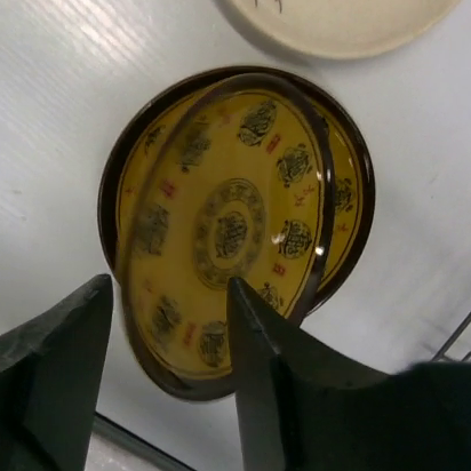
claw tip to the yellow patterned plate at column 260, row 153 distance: 78 mm
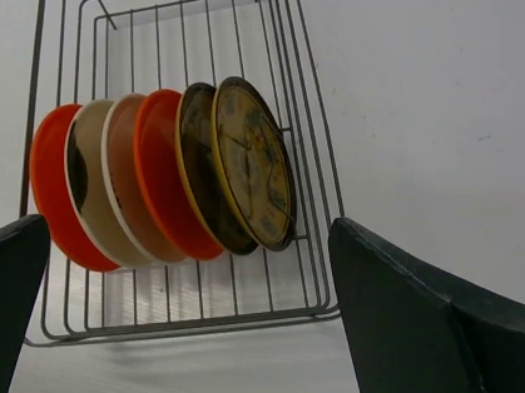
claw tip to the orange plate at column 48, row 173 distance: 264 mm
